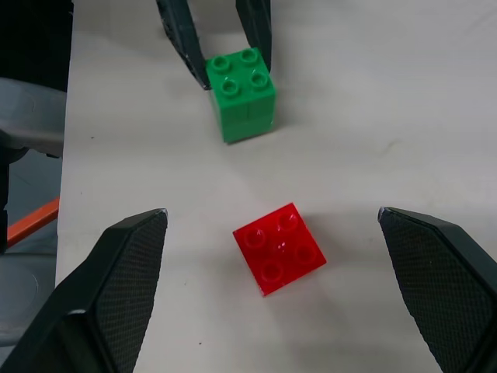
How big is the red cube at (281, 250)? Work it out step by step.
Actual size ≈ 2.9 cm
Endpoints: (264, 216), (295, 279)
Size in the image = √((295 − 264)² + (279 − 216)²) = 70 px
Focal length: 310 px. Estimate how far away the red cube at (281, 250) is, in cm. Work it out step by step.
Distance = focal length × actual size ÷ size in the image = 310 × 2.9 ÷ 70 = 12.8 cm
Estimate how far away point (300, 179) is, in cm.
17.0
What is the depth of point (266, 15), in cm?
15.9
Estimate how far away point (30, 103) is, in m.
0.371
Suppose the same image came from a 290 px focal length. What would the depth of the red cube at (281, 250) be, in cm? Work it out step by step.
Distance = focal length × actual size ÷ size in the image = 290 × 2.9 ÷ 70 = 12.0 cm
